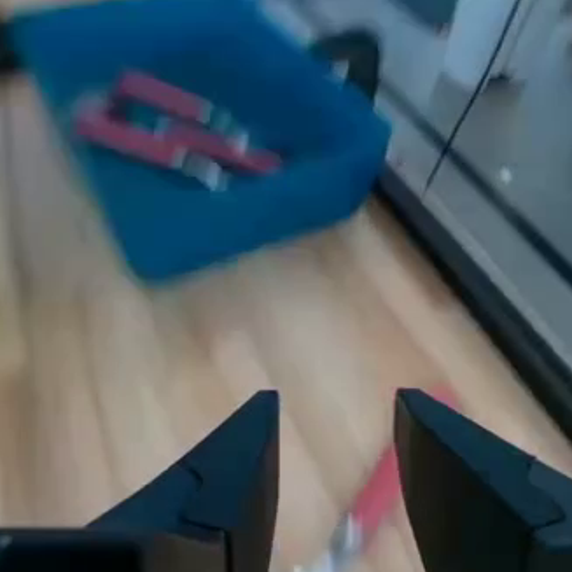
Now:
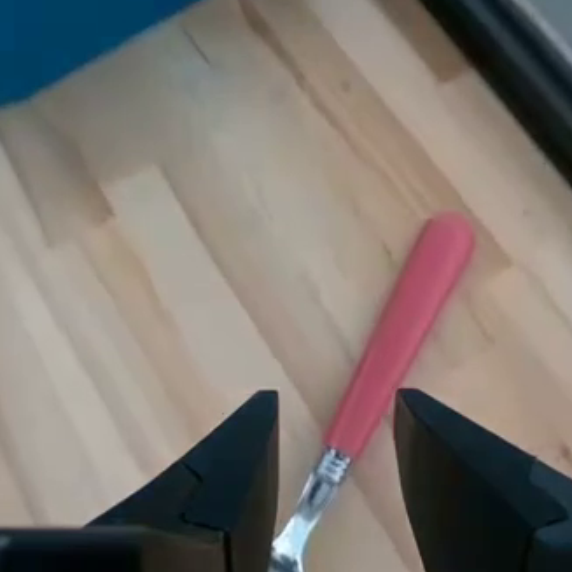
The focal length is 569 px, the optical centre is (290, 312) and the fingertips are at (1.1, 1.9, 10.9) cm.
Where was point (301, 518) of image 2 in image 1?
out of view
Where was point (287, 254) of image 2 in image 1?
[327, 398]
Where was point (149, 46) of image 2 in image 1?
[254, 267]
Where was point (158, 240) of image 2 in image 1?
[243, 385]
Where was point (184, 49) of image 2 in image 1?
[275, 272]
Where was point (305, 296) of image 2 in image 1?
[337, 422]
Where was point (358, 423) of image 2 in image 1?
[367, 514]
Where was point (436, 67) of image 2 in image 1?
[433, 303]
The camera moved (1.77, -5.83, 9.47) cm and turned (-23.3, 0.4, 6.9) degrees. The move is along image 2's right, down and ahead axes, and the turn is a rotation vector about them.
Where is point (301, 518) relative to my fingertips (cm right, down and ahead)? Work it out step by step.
In image 1: out of view, so can't triangulate
Estimated depth ≈ 16.8 cm
Right of the camera = (x - centre x) * depth / focal length = (301 - 290) * 16.8 / 569 = 0.3 cm
Down from the camera = (y - centre y) * depth / focal length = (518 - 312) * 16.8 / 569 = 6.1 cm
Offset = (right, down, depth) - fingertips = (0.3, 6.1, 16.8) - (1.1, 1.9, 10.9) = (-0.8, 4.2, 5.9) cm
Between the fingers? no
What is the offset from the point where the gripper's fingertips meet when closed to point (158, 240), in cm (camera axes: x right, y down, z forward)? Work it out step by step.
In image 1: (243, 385)
Lens distortion: small
Corrected for the turn = (243, 385) rotated by (23.3, -0.4, -6.9) degrees = (232, 155)
Disparity in y = 155 - 240 = -85 px
Pixels from centre = 155 - 312 = -157 px
Depth = (focal length * move down - pixels from centre * move ahead) / disparity = (569 * (-5.83) - (-157) * 9.47) / (-85) = (-3317.27 - (-1486.79)) / (-85) = -1830.48 / (-85) = 21.5 cm
Right of the camera = (x - centre x) * depth / focal length = (158 - 290) * 21.5 / 569 = -5.0 cm
Down from the camera = (y - centre y) * depth / focal length = (240 - 312) * 21.5 / 569 = -2.7 cm
Offset = (right, down, depth) - fingertips = (-5.0, -2.7, 21.5) - (1.1, 1.9, 10.9) = (-6.1, -4.6, 10.6) cm
Between the fingers? no
